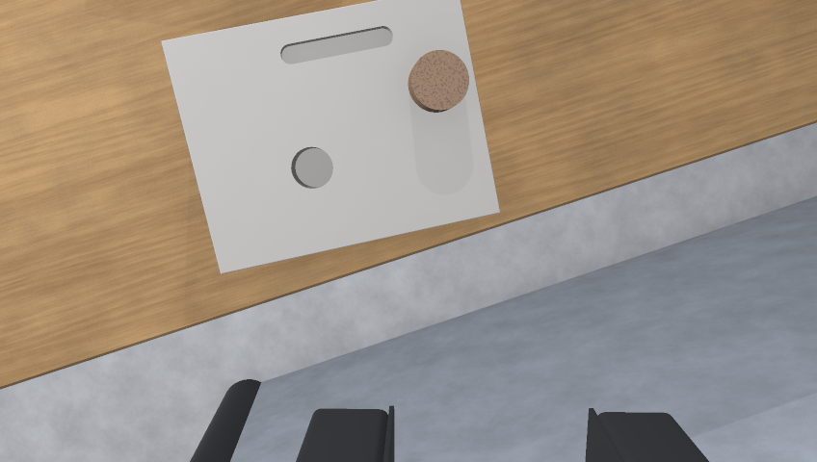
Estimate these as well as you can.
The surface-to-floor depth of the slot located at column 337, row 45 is 0.005 m.
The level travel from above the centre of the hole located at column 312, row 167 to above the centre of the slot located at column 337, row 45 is 0.065 m.
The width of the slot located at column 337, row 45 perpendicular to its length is 0.010 m.
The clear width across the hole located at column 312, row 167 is 0.022 m.
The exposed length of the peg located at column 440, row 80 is 0.015 m.
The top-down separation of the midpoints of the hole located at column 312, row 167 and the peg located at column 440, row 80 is 0.079 m.
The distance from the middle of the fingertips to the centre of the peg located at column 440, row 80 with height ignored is 0.093 m.
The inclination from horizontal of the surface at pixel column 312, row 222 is 0 degrees.
